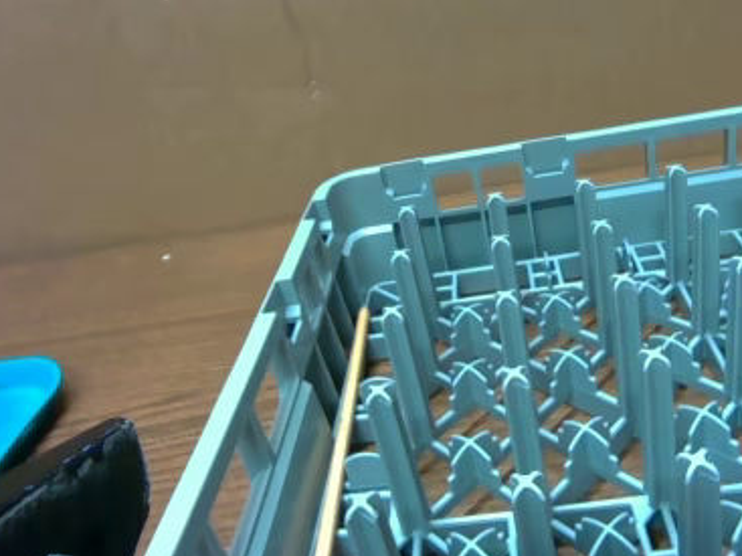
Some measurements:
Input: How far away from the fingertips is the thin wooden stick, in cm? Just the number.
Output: 22.7
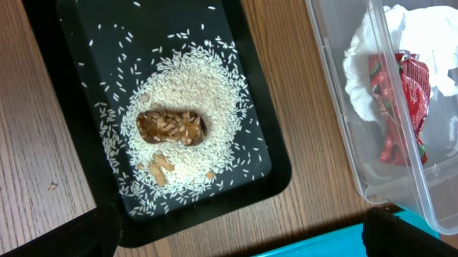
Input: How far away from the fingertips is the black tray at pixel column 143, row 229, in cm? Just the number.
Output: 21.3
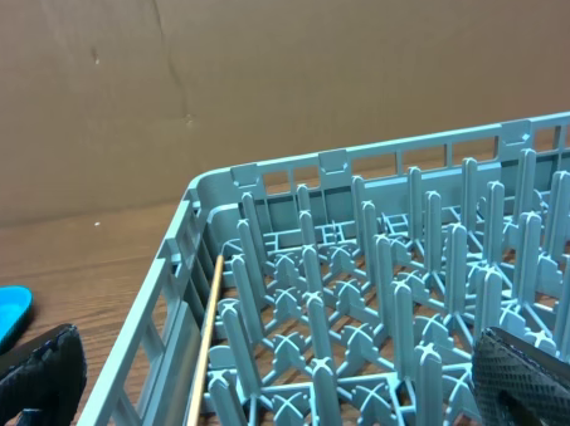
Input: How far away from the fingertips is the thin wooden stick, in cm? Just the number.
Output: 22.7
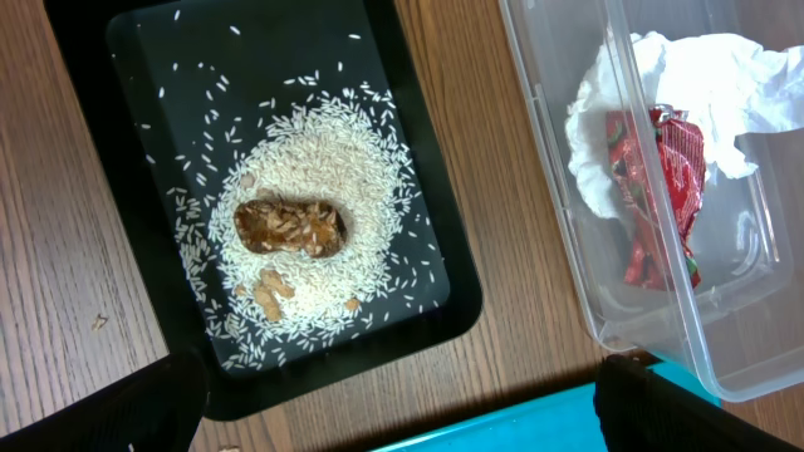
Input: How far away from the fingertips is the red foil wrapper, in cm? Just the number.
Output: 26.1
